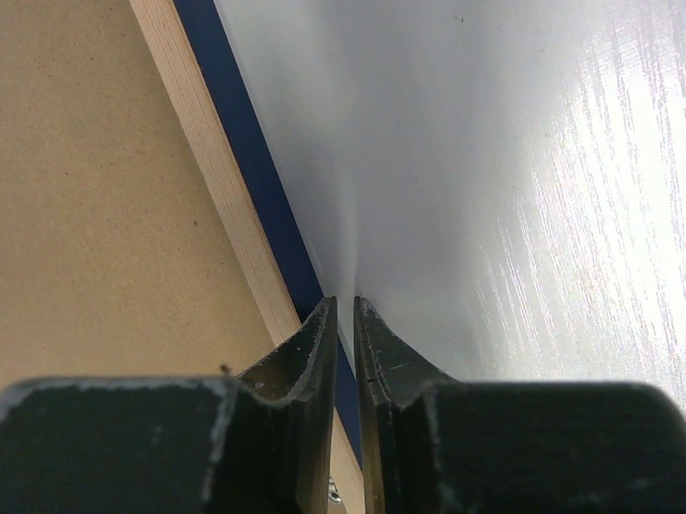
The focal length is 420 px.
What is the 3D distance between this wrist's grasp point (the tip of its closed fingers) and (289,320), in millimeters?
32

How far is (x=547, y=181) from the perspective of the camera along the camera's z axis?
116 mm

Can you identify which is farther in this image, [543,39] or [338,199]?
[338,199]

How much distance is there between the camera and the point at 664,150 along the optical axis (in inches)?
4.09

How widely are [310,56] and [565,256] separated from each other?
0.327 feet

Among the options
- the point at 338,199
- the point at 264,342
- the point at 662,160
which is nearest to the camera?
the point at 662,160

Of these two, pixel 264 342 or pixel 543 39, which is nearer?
pixel 543 39

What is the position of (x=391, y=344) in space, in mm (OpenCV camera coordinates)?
(9, 20, 95)

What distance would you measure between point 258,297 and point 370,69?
9.7 centimetres

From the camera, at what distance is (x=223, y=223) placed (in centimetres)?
16.3

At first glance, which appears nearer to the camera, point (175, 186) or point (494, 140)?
point (494, 140)

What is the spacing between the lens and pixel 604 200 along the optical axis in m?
0.11

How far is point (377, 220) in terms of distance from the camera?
5.44 inches

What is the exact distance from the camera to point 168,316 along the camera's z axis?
19.5cm

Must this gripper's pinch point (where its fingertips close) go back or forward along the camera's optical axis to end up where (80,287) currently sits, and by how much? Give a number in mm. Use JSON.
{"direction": "forward", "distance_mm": 60}

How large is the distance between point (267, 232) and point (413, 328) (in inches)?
2.63

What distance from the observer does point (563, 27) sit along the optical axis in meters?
0.10

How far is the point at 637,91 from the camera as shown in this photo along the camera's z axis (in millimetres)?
102

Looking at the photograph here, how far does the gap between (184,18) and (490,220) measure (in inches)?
4.80

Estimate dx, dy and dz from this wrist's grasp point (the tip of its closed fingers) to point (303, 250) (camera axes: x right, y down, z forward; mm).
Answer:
(-18, -20, 14)

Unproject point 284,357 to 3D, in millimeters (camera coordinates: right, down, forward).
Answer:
(-14, 21, 87)

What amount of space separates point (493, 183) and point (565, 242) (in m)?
0.03

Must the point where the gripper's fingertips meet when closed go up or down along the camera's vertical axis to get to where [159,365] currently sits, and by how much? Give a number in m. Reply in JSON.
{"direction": "down", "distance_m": 0.038}

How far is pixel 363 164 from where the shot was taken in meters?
0.13

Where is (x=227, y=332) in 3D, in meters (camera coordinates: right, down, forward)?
(-0.057, 0.033, 0.186)

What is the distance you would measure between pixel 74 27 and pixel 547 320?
0.673 feet

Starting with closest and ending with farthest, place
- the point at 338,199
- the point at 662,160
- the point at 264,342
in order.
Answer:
the point at 662,160
the point at 338,199
the point at 264,342
